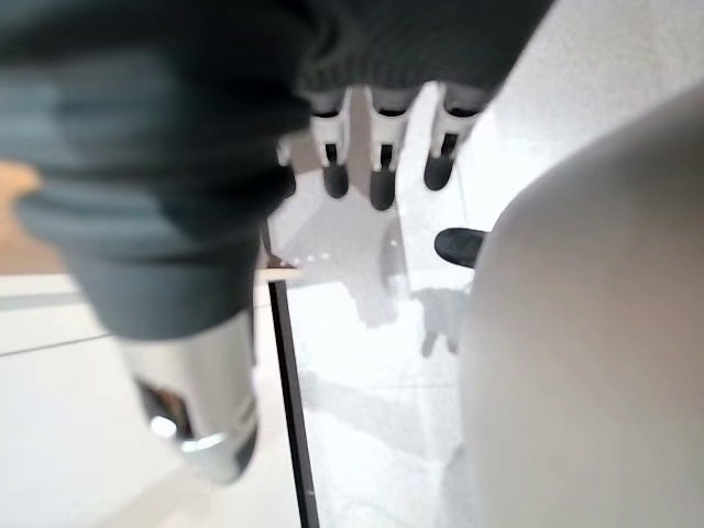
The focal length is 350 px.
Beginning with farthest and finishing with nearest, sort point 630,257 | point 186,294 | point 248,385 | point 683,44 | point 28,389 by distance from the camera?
1. point 683,44
2. point 28,389
3. point 630,257
4. point 248,385
5. point 186,294

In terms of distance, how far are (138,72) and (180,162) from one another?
0.012 metres

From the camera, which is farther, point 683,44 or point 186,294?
point 683,44

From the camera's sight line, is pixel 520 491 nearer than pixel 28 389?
Yes

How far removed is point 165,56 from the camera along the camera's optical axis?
0.044m

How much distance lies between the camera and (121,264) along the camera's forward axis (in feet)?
0.198

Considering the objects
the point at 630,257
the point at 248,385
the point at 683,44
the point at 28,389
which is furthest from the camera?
the point at 683,44

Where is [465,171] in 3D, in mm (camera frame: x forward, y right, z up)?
(603, 226, 190)

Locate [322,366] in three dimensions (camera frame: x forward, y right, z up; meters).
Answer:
(0.701, -0.025, -0.174)

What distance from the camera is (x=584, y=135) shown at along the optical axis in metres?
0.552

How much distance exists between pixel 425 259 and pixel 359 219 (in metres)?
0.144

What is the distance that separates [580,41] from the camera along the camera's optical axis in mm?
543

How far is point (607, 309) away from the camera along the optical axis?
119mm

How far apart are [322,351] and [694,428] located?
2.042 ft

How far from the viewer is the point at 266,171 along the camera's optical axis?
0.062m

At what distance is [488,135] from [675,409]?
0.586 meters

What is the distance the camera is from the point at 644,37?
0.523m

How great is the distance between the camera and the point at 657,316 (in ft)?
0.356

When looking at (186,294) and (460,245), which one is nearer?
(186,294)

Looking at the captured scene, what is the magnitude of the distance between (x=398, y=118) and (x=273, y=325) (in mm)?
596

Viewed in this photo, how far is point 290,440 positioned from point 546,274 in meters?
0.677

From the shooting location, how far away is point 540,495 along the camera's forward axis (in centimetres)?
13.5

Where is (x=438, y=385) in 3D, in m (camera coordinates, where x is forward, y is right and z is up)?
(0.646, 0.191, -0.195)
